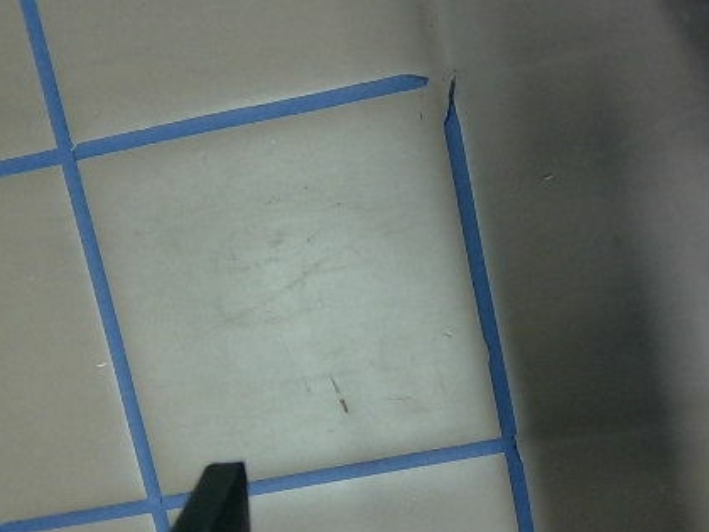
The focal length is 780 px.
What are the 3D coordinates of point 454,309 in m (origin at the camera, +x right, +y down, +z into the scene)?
(0.064, 0.028, 0.496)

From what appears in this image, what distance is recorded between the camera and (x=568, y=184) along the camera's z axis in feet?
1.55

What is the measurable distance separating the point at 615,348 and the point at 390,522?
18.8 cm

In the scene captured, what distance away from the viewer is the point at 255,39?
0.48 meters

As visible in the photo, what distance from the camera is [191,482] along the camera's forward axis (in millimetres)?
541

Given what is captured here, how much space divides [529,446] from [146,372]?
25.6 cm

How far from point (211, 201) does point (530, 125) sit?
20.6cm

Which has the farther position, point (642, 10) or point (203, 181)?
point (203, 181)

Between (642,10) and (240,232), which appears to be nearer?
(642,10)

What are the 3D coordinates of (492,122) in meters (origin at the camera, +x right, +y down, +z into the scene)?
(0.084, -0.088, 0.472)

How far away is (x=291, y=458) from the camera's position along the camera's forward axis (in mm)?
529

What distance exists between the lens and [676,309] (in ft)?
1.56

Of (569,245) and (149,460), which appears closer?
(569,245)

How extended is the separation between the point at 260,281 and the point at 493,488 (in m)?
0.20

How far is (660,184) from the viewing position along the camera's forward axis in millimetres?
465

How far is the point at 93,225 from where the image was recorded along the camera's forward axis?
517 millimetres

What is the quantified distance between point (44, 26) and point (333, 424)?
313 mm

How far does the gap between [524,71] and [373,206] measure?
0.407ft

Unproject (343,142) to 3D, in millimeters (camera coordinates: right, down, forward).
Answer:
(-7, -77, 486)

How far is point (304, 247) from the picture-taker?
0.50 metres

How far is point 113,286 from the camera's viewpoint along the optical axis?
1.715 feet
